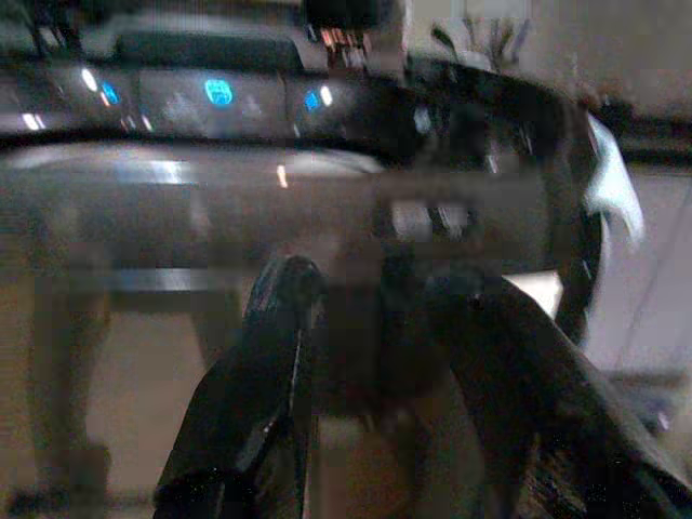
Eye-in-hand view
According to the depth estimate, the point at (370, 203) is two hundred twenty millimetres from the camera.
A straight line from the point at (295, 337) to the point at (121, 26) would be five hundred twenty-five millimetres long.
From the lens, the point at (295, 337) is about seventy millimetres away.
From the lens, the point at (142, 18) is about four hundred sixty-eight millimetres away.
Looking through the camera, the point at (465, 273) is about ninety millimetres away.
